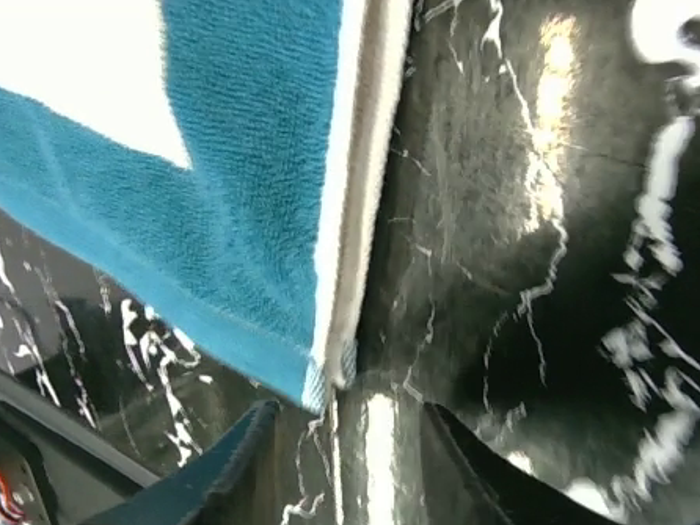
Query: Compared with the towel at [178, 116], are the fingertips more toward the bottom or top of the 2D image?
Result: bottom
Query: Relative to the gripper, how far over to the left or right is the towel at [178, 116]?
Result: left: 0.045 m
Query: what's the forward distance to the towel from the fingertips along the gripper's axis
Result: 0.067 m
